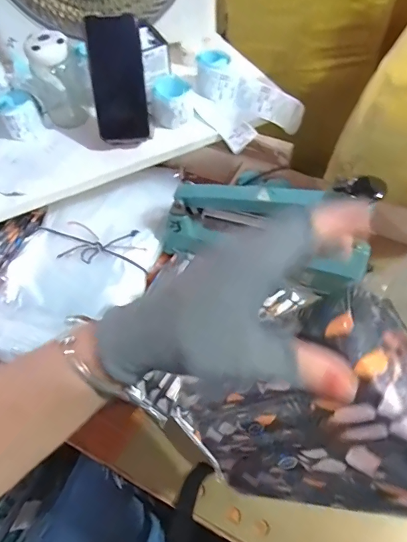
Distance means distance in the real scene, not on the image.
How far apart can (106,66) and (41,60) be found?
9.9cm

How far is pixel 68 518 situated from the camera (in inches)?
19.28

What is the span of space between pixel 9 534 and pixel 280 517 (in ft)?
1.655

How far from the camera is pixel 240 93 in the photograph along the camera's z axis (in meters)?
0.656

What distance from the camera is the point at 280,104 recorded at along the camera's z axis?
0.655m

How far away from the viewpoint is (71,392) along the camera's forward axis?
0.240 meters

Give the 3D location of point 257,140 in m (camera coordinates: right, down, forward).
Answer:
(0.088, -0.212, 0.642)

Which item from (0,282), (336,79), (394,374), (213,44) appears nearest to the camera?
(394,374)

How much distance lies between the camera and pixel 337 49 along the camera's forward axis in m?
1.027

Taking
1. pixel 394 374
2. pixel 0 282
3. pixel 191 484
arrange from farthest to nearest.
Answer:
pixel 0 282
pixel 191 484
pixel 394 374

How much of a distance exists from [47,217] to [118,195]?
4.75 inches

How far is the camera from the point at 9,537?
27.74 inches

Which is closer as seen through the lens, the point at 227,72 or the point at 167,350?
the point at 167,350

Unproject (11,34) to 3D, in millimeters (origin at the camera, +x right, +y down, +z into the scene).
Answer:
(-335, -414, 690)

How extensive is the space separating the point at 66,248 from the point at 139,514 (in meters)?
0.384

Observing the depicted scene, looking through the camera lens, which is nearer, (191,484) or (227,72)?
(191,484)

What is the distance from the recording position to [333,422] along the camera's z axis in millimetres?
223

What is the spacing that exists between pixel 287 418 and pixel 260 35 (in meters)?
1.072

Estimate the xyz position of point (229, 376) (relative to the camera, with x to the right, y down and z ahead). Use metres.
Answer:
(0.014, 0.054, 0.203)

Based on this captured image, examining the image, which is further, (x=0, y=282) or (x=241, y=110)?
(x=241, y=110)

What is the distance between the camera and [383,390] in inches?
7.78

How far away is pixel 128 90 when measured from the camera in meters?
0.577

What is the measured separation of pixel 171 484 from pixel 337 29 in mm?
1077
